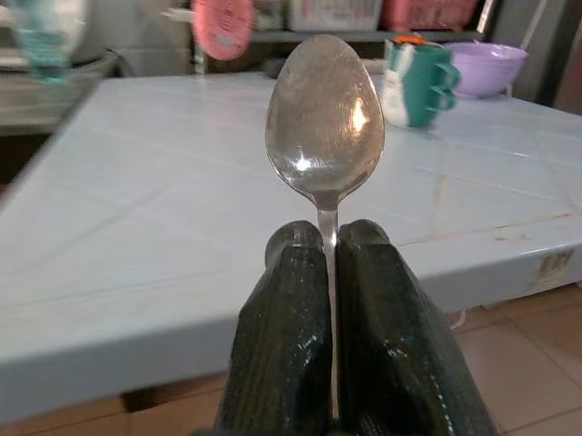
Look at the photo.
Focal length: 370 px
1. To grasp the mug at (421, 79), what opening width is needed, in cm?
8.5 cm, roughly.
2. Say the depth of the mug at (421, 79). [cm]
Looks like 42.5 cm.
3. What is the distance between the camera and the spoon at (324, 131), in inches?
Estimated at 4.6 in.
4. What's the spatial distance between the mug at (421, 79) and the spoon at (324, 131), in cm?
Straight line: 36.2 cm.
